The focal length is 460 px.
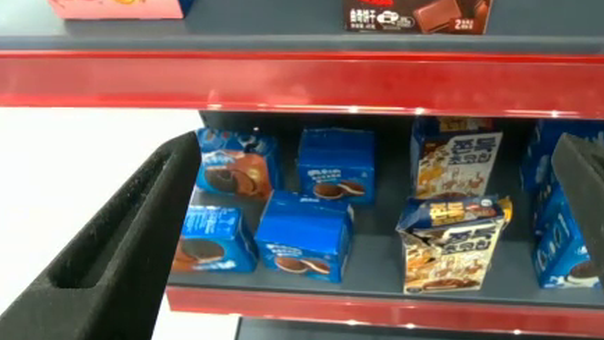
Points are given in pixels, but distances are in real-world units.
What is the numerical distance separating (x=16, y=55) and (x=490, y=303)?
1.799ft

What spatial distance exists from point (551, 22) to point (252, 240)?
44.8 centimetres

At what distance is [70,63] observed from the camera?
0.920 ft

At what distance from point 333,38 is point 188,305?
49.3 cm

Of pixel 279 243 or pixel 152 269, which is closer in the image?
pixel 152 269

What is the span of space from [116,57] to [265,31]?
0.286 ft

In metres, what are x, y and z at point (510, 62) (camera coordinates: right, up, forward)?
(0.110, 0.057, 0.232)

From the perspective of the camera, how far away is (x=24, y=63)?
28.6 cm

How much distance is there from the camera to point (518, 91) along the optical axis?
240 millimetres

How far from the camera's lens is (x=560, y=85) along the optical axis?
232 mm

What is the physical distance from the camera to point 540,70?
228 mm

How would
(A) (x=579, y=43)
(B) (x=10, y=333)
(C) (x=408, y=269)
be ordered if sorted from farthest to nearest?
1. (C) (x=408, y=269)
2. (A) (x=579, y=43)
3. (B) (x=10, y=333)

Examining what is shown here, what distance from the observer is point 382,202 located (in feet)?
2.136

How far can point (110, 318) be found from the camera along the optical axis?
0.082m

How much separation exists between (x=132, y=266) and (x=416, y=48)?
0.632 feet

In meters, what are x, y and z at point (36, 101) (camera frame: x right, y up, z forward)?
(-0.165, 0.043, 0.299)

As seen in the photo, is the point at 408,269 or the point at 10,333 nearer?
the point at 10,333

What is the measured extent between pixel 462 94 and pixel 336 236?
33.2cm

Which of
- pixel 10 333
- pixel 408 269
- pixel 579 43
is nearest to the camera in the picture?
pixel 10 333

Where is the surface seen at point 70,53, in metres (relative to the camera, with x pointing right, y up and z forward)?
(-0.134, 0.068, 0.277)

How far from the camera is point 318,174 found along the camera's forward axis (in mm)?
625

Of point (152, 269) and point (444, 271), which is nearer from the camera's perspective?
point (152, 269)

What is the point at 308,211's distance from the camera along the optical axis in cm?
57.8
